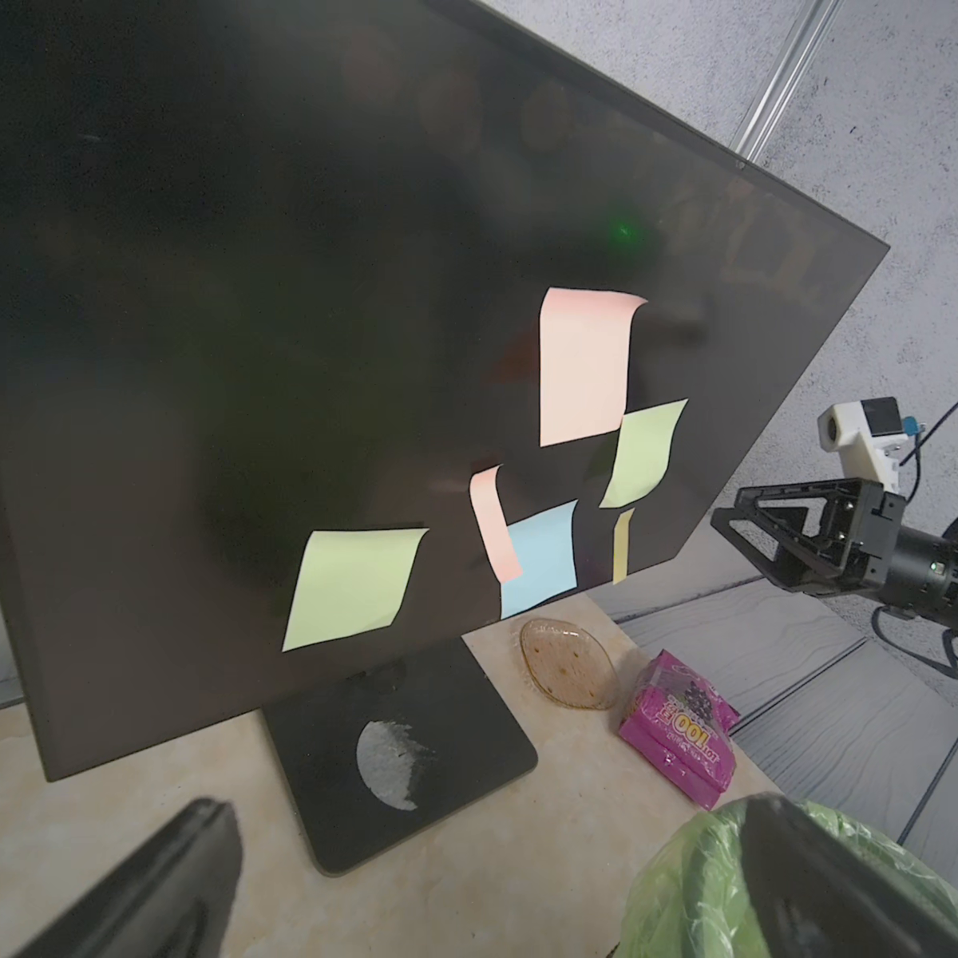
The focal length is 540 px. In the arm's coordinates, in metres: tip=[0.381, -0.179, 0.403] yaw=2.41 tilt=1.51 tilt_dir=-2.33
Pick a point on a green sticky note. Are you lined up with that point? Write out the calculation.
Green sticky note: at (355, 567)
Where the gripper would land, going straight down: below the picture
Error right in the picture ≈ -0.022 m
Error up in the picture ≈ 0.194 m
Picture right, in the arm's axes = (cos(yaw), sin(yaw)) = (cos(2.41), sin(2.41)) = (-0.744, 0.668)
Picture up, in the arm's axes = (-sin(yaw), cos(yaw)) = (-0.668, -0.744)
Move = error right × picture right + error up × picture up = -0.022 × (-0.744, 0.668) + 0.194 × (-0.668, -0.744) = (-0.113, -0.159) m
Target = tip + move = (0.381, -0.179) + (-0.113, -0.159) = (0.268, -0.338) m
Distance to move = √((-0.113)² + (-0.159)²) = 0.195 m
Lined up (within 0.02 m)? 0.195 ≥ 0.02, so no
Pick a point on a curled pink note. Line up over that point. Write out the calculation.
Curled pink note: at (584, 317)
Where the gripper would land, going straight down: below the picture
Error right in the picture ≈ 0.054 m
Error up in the picture ≈ 0.245 m
Picture right, in the arm's axes = (cos(yaw), sin(yaw)) = (cos(2.41), sin(2.41)) = (-0.744, 0.668)
Picture up, in the arm's axes = (-sin(yaw), cos(yaw)) = (-0.668, -0.744)
Move = error right × picture right + error up × picture up = 0.054 × (-0.744, 0.668) + 0.245 × (-0.668, -0.744) = (-0.204, -0.146) m
Target = tip + move = (0.381, -0.179) + (-0.204, -0.146) = (0.177, -0.325) m
Distance to move = √((-0.204)² + (-0.146)²) = 0.251 m
Already lined up (within 0.02 m)? 0.251 ≥ 0.02, so no
